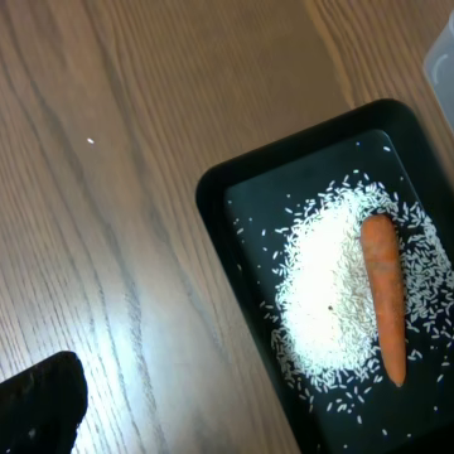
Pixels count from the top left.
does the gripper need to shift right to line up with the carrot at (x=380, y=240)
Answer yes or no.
yes

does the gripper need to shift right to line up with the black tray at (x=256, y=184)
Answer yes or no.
no

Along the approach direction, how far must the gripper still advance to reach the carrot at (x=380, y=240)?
0.217 m

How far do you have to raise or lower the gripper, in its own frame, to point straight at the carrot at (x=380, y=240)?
0.080 m down

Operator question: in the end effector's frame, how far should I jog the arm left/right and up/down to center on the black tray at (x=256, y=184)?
0.016 m to the left, 0.050 m down

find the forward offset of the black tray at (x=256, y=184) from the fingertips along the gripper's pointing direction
0.262 m

